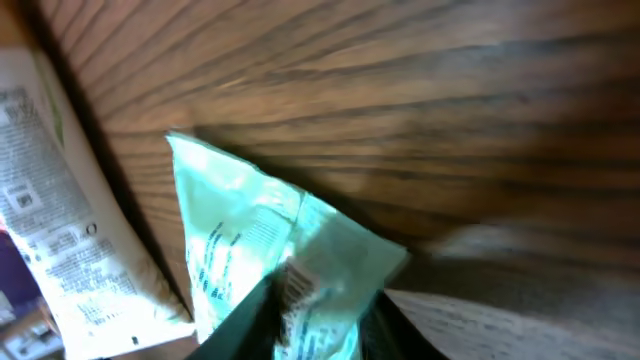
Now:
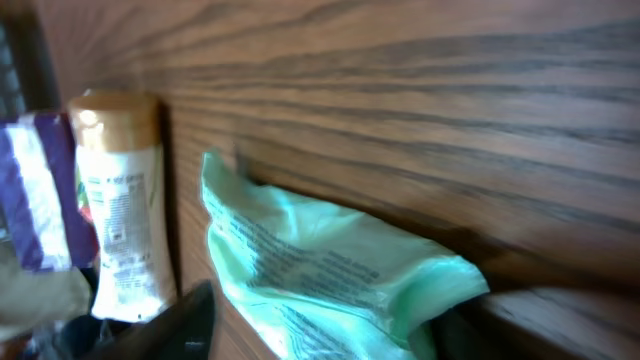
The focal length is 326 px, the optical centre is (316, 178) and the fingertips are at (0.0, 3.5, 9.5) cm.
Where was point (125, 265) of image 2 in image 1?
[63, 249]
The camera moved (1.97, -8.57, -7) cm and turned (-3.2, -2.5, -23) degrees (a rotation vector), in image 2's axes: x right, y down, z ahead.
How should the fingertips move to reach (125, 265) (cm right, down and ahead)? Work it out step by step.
Match in image 1: (63, 249)
Lens distortion: small
Corrected for the turn = (63, 249) rotated by (3.2, 2.5, 23) degrees = (81, 131)
Parallax in y = 131 − 265 = -134 px
Pixels from centre = 131 − 178 = -47 px
Depth = (focal length × move down − pixels from centre × move ahead) / parallax = (326 × (-8.57) − (-47) × (-7)) / (-134) = (-2793.82 − 329) / (-134) = -3122.82 / (-134) = 23.3 cm
Right of the camera ≈ -13.9 cm
Down from the camera ≈ 6.3 cm
From the fingertips = (right, down, depth) − fingertips = (-13.9, 6.3, 23.3) − (0.0, 3.5, 9.5) = (-13.9, 2.8, 13.8) cm
Is that point where the fingertips would close? no
